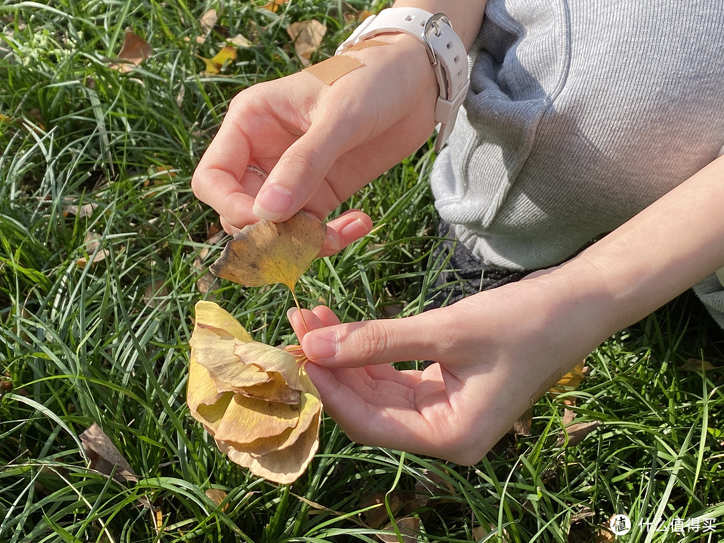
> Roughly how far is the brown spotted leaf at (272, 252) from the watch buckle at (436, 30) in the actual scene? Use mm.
Around 147 mm.
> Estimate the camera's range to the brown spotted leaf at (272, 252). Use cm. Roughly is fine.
The camera is 37 cm from the brown spotted leaf at (272, 252).
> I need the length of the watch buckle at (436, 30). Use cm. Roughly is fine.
It comes to about 2 cm.
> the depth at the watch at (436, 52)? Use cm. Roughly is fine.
Roughly 44 cm from the viewpoint.
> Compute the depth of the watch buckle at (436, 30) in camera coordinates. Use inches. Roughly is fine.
About 17 in from the camera.
